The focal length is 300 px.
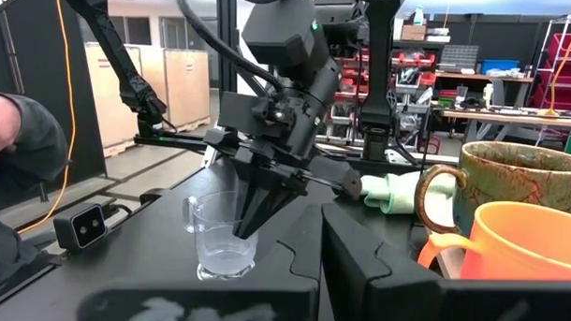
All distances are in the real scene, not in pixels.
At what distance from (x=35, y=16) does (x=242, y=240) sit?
2.52 m

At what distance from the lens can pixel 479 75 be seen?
9.217ft

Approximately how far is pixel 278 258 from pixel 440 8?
4159mm

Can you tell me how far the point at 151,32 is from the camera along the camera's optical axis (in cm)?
444.5

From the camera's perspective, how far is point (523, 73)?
314.6 cm

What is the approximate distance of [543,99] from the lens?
2861mm

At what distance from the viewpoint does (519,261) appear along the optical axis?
174mm

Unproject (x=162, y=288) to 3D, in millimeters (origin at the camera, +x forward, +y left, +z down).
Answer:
(36, 14, 15)

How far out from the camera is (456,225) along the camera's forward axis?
1.001 feet

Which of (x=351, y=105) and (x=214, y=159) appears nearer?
(x=214, y=159)

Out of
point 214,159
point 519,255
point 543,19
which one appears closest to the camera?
point 519,255

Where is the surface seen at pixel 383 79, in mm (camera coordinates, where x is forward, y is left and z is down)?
(605, -195, -162)

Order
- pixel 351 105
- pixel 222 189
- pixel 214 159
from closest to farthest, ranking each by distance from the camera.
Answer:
pixel 222 189
pixel 214 159
pixel 351 105

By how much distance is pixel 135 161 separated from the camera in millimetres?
3052

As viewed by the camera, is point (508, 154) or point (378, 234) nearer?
point (508, 154)

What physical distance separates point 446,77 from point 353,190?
10.255 feet

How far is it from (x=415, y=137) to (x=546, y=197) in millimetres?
2039

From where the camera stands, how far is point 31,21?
1993 mm

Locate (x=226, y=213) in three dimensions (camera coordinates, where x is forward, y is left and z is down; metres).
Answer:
(0.349, 0.068, 0.061)

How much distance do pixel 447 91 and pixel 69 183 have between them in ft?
9.98

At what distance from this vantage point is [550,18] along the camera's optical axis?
10.402 ft

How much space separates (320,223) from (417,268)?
3.1cm

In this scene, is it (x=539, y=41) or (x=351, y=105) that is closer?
(x=351, y=105)
